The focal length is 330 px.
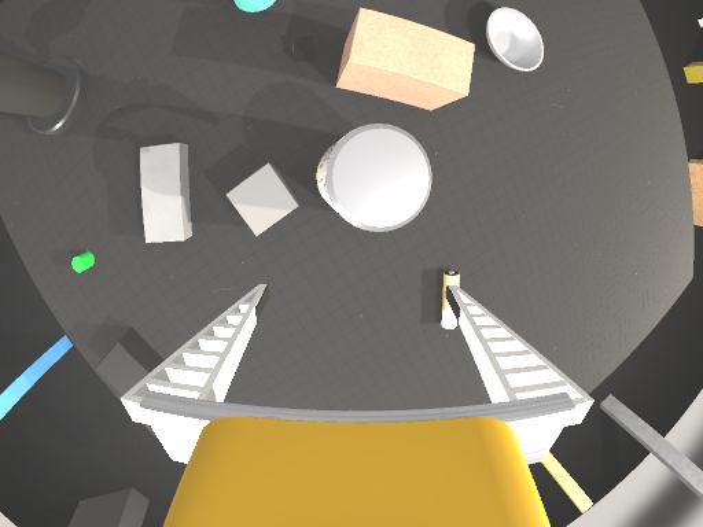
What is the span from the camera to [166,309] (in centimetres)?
31.6

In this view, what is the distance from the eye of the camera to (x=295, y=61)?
0.882ft

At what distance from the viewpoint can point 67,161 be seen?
0.825 ft

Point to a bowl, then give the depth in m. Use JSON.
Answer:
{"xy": [514, 39], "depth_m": 0.291}

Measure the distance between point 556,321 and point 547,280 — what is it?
78 mm

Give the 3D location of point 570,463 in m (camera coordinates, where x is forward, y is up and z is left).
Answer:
(1.765, -1.527, -1.673)

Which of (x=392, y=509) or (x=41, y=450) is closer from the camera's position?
(x=392, y=509)

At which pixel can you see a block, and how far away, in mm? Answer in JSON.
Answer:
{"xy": [165, 192], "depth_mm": 262}

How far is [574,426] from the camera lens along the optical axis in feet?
5.250

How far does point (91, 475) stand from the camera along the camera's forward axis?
113.5 cm

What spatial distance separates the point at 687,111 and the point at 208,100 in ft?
8.719

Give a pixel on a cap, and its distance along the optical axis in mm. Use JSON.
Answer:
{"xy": [83, 261], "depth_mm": 264}

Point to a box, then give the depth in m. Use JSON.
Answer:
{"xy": [405, 61], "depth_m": 0.215}

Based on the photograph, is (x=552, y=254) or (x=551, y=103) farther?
(x=552, y=254)

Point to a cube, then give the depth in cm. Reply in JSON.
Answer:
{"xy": [262, 198], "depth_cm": 26.1}

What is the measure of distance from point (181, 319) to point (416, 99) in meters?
0.332

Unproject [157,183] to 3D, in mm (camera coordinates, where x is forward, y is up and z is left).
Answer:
(258, 74, 179)

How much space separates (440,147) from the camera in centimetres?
31.8

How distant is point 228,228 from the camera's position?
0.306 m

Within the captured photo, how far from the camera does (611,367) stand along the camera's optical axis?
48.4cm

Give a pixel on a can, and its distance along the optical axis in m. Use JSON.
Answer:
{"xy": [375, 177], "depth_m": 0.208}

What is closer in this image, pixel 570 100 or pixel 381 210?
pixel 381 210

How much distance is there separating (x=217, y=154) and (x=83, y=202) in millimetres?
170
